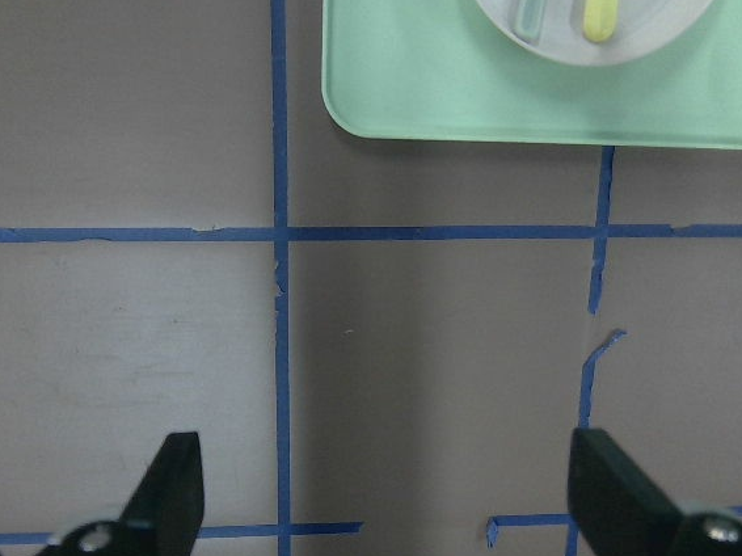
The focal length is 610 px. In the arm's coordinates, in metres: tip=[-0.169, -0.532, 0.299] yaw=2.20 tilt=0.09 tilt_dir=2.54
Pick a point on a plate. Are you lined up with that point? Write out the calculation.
Plate: at (653, 12)
Going straight down, the gripper lands at: (330, 281)
Error right in the image ≈ 0.222 m
Error up in the image ≈ 0.181 m
Image right, in the arm's axes = (cos(yaw), sin(yaw)) = (cos(2.20), sin(2.20)) = (-0.589, 0.808)
Image up, in the arm's axes = (-sin(yaw), cos(yaw)) = (-0.808, -0.589)
Move = error right × image right + error up × image up = 0.222 × (-0.589, 0.808) + 0.181 × (-0.808, -0.589) = (-0.277, 0.073) m
Target = tip + move = (-0.169, -0.532) + (-0.277, 0.073) = (-0.446, -0.459) m
Length of the move = √((-0.277)² + 0.073²) = 0.286 m
Lined up (within 0.02 m)? 0.286 ≥ 0.02, so no
